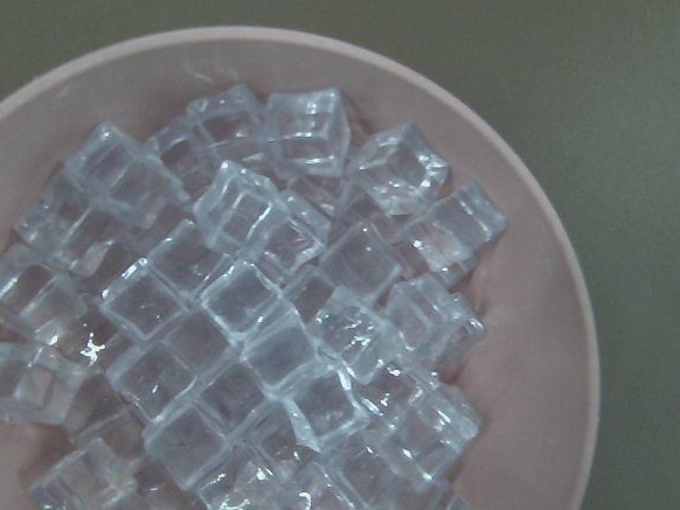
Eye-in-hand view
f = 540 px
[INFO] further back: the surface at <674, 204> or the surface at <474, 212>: the surface at <674, 204>
